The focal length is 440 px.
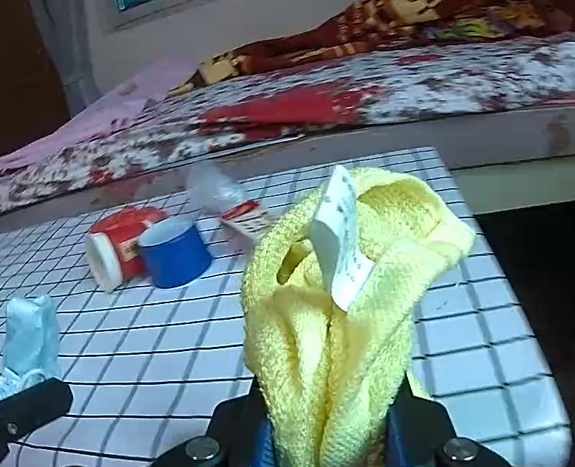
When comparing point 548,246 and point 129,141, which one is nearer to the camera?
point 129,141

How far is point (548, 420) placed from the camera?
201 millimetres

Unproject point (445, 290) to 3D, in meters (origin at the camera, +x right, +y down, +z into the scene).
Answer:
(0.127, 0.046, 0.335)

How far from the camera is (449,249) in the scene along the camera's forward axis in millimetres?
115

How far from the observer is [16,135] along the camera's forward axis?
7.610ft

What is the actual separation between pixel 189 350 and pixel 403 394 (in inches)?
11.33

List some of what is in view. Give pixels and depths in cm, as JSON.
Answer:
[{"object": "bed", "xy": [394, 99], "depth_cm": 70.8}, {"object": "bunched yellow cloth", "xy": [346, 321], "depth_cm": 9.9}]

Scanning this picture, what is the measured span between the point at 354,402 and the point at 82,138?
3.713 ft

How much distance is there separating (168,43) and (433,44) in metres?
1.413

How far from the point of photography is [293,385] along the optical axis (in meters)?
0.096

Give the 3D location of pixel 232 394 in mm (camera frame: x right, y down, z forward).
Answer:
(-41, 114, 297)

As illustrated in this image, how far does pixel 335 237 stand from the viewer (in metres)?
0.090

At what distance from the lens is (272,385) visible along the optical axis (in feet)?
0.319

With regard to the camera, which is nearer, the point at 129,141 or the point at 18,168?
the point at 129,141

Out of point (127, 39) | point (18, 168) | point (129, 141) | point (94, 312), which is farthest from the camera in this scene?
point (127, 39)

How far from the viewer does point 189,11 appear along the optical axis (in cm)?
202.9

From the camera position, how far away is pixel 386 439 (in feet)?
0.303

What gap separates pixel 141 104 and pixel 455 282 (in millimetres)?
1281
